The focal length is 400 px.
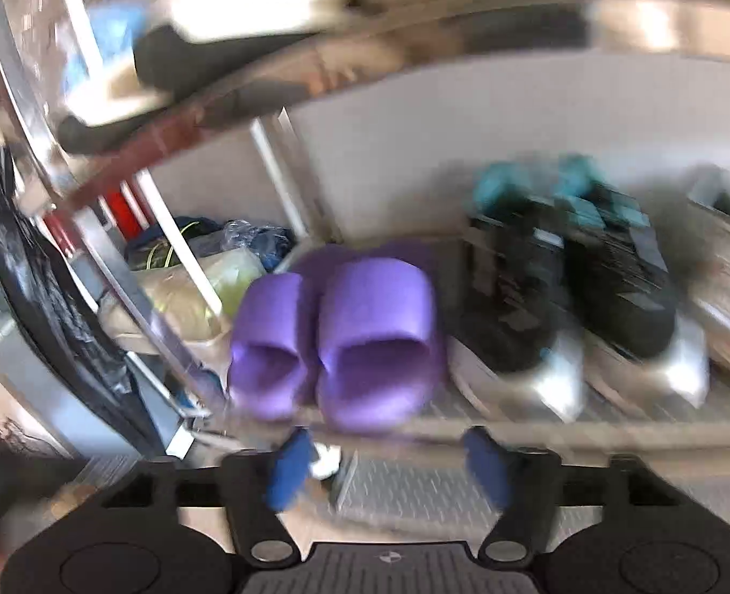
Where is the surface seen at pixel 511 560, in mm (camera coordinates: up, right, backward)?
(-40, 22, -48)

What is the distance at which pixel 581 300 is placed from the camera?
28.0 cm

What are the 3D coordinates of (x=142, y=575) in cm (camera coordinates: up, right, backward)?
(-4.0, -3.4, -4.1)

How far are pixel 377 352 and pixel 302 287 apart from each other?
10.2 cm

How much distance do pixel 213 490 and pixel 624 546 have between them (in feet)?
0.267

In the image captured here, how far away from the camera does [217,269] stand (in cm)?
49.3

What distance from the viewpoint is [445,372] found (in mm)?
327

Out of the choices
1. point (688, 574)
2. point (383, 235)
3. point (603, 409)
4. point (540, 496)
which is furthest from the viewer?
point (383, 235)

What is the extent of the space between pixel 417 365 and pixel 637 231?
0.225m

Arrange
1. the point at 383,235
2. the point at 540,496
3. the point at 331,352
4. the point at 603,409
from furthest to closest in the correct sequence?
the point at 383,235 → the point at 331,352 → the point at 603,409 → the point at 540,496

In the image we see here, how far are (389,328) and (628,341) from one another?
187mm

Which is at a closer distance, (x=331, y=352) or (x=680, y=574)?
(x=680, y=574)

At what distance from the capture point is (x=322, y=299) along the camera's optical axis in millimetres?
391

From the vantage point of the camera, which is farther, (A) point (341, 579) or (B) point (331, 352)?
(B) point (331, 352)

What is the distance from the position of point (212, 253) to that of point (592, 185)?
0.497m

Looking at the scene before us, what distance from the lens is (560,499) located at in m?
0.066

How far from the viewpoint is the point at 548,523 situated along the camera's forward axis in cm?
5.7

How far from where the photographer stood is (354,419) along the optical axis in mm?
319

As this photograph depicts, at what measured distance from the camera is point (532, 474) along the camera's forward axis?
0.076 m

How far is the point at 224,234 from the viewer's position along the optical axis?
56.6 cm

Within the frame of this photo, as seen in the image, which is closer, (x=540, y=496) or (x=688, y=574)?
(x=688, y=574)

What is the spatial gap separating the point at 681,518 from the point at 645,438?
24.7cm

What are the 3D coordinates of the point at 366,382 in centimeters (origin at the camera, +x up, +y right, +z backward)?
(-7.2, 0.1, -33.4)
